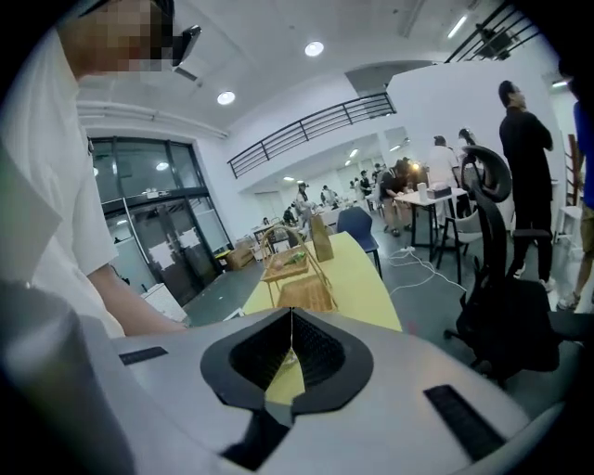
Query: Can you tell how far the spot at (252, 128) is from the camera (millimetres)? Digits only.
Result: 4207
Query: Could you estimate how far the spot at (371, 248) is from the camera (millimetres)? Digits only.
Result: 1399
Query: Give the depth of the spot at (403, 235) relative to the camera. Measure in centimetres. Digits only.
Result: 215.8
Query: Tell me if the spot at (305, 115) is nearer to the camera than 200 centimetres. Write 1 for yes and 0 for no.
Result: 0
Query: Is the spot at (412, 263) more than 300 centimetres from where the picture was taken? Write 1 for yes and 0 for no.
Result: 0
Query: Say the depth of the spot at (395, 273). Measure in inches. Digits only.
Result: 57.5
